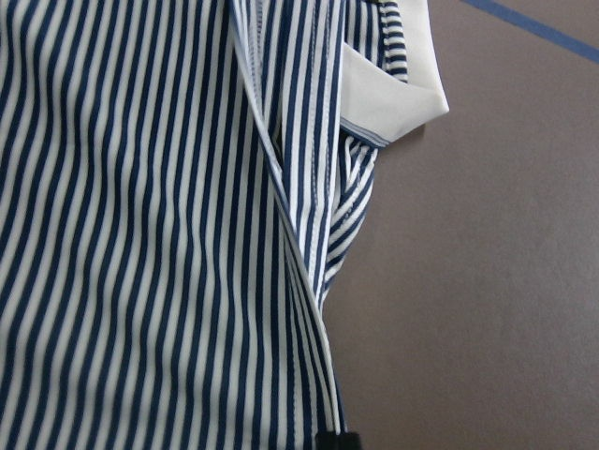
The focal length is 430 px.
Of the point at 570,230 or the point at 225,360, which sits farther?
the point at 570,230

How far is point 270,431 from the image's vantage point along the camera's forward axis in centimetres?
16.9

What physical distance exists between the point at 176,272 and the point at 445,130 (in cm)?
15.6

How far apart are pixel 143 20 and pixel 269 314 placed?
0.470ft

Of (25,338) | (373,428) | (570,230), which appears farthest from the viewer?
(570,230)

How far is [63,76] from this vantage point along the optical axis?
180mm

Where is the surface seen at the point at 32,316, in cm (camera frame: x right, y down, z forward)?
(-10.1, 3.5, 16.3)

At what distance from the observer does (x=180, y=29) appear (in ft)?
0.65

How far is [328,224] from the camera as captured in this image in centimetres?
19.3

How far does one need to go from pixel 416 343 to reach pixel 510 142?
0.12m

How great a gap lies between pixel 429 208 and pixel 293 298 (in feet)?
0.28

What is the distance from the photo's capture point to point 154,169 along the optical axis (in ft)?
0.60

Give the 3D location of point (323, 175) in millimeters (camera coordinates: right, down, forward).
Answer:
(10, -22, 196)

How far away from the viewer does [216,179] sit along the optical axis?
0.19 metres

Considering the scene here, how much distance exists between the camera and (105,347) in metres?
0.17

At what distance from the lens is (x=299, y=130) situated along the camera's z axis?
0.20 meters

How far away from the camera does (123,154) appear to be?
0.18 metres

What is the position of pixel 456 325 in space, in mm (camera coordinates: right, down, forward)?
(75, 49, 209)

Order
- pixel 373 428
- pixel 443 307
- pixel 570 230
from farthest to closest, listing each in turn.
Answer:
pixel 570 230
pixel 443 307
pixel 373 428

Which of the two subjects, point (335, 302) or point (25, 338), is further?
point (335, 302)

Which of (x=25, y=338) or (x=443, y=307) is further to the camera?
(x=443, y=307)

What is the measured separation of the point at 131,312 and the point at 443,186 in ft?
0.52

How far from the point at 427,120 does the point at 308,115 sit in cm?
6.2
